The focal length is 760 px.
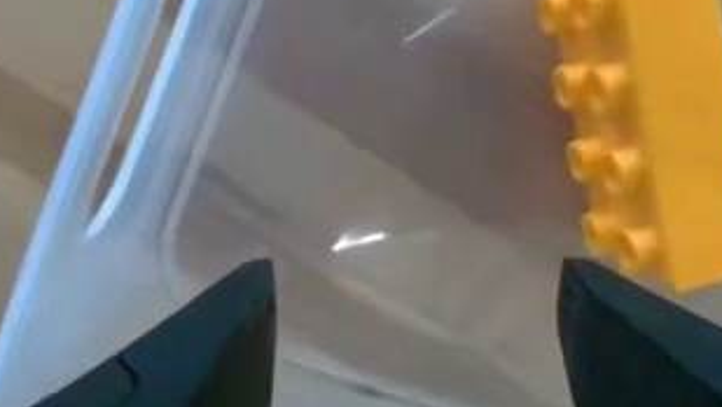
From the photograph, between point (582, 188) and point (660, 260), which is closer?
point (660, 260)

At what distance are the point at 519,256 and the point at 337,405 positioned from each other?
0.055m

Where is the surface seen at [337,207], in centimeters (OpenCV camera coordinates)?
(-0.5, 0.1, 16.9)

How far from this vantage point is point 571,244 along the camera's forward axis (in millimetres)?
178

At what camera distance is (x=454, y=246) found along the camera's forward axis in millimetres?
175

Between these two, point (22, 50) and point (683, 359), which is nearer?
point (683, 359)

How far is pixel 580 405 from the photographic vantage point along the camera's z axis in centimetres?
9.9

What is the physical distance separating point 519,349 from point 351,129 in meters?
0.066

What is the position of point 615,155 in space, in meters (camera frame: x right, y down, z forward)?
(0.048, -0.009, 0.143)

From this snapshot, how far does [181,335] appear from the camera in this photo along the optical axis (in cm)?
8.0

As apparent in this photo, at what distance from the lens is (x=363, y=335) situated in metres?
0.176

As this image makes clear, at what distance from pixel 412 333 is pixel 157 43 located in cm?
8.6

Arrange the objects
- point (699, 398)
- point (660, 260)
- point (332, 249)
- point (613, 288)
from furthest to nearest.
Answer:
point (332, 249), point (660, 260), point (613, 288), point (699, 398)

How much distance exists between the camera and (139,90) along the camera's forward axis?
0.520 feet

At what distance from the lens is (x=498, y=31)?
16.6cm

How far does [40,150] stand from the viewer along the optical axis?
15.8cm

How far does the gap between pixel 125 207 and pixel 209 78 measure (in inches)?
1.30
